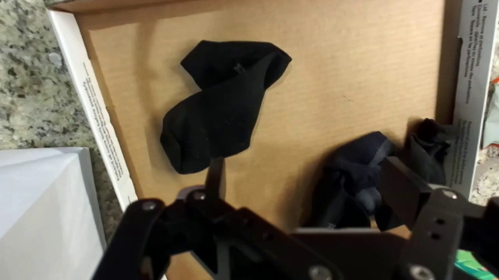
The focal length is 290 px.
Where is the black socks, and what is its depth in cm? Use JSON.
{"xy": [218, 117], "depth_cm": 27.6}
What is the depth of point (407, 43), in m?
0.313
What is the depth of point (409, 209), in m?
0.131
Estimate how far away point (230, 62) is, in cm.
26.4
